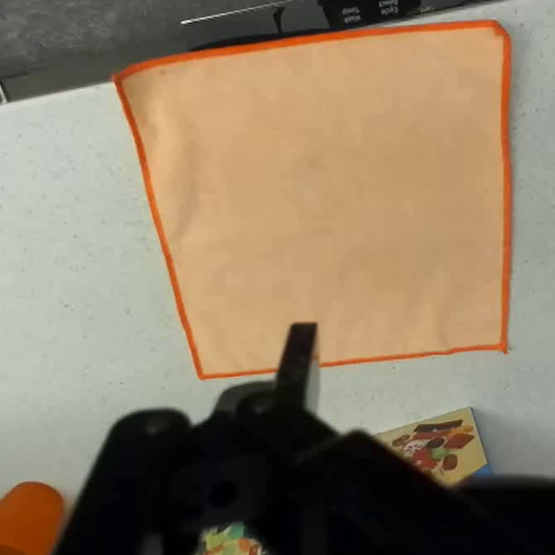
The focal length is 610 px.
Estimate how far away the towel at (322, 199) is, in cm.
47.6
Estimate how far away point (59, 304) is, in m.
0.511
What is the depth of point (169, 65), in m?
0.427
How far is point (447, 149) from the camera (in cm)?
46.0
